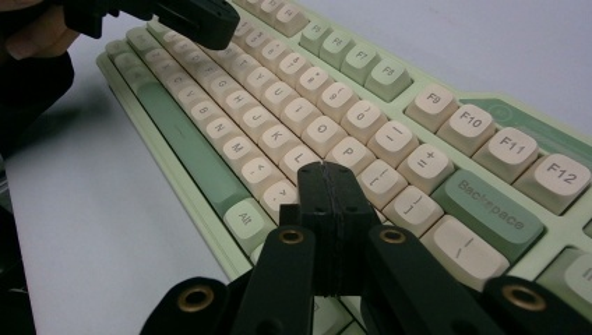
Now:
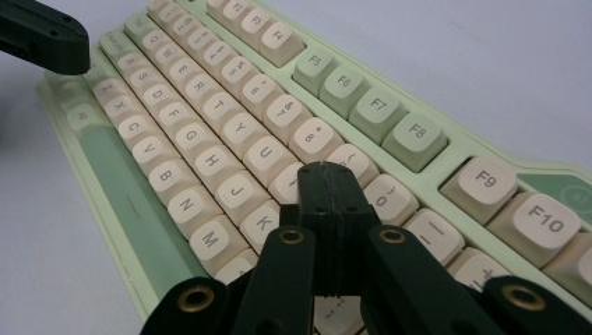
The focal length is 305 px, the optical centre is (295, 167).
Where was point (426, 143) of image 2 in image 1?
[394, 78]
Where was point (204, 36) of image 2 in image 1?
hidden
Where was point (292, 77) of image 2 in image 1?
[299, 43]
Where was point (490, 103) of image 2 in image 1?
[455, 66]
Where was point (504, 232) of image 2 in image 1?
[445, 133]
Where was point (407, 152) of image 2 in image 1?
[380, 87]
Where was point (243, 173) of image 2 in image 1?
[261, 107]
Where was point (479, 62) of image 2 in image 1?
[449, 37]
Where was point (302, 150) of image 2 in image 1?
[305, 88]
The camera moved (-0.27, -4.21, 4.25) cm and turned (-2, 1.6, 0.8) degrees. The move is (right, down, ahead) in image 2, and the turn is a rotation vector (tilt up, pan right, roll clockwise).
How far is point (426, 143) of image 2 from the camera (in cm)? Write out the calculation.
Match in image 1: (394, 78)
Lens distortion: small
Corrected for the turn = (394, 78) rotated by (2, -1.6, -0.8) degrees = (384, 66)
Parallax in y = 66 - 143 = -77 px
Pixels from centre = 66 - 167 = -101 px
Depth = (focal length * move down - pixels from centre * move ahead) / parallax = (305 * (-4.21) - (-101) * 4.25) / (-77) = (-1284.05 - (-429.25)) / (-77) = -854.8 / (-77) = 11.1 cm
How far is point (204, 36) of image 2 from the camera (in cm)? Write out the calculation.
Match in image 1: hidden, so can't triangulate
Estimated depth ≈ 16.8 cm
